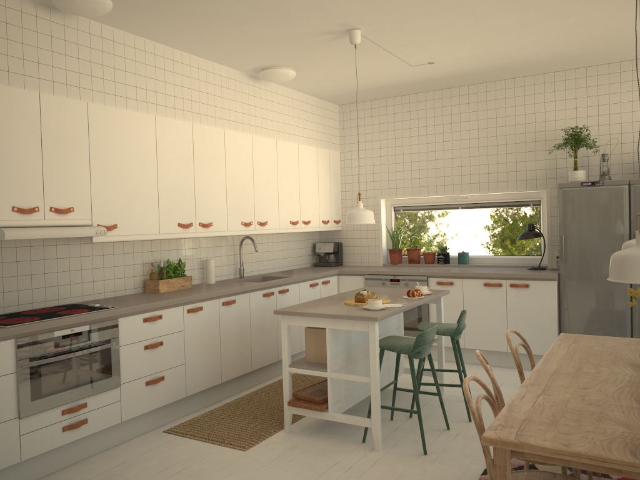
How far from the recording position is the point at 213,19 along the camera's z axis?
12.7ft

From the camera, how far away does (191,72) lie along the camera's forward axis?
4.63m

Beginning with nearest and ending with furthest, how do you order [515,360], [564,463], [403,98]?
[564,463], [515,360], [403,98]

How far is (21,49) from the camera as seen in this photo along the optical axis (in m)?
3.38

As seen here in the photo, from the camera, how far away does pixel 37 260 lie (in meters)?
3.79

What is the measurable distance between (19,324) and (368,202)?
4.28m

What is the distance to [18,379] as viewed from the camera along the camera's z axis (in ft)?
10.1

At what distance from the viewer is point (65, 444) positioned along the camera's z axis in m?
3.40

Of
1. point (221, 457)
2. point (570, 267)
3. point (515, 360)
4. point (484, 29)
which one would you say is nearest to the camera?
point (515, 360)

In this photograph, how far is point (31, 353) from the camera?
10.3 feet

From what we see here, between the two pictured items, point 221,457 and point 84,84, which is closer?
point 221,457

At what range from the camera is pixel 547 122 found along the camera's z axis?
558 cm

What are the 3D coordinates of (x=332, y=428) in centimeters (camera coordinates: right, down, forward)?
(9, 137, 393)

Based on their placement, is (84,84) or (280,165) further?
(280,165)

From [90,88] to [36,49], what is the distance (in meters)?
0.42

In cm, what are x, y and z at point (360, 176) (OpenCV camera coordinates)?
(49, -72, 668)

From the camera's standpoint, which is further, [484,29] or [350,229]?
[350,229]

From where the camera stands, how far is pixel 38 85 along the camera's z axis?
11.4 feet

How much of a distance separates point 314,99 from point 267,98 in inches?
35.7

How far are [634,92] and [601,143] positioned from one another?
52 cm

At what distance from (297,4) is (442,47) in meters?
1.55

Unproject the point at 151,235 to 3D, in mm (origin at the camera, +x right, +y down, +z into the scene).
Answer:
(-1286, 0, 4231)

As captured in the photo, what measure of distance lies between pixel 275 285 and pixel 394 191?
203 cm
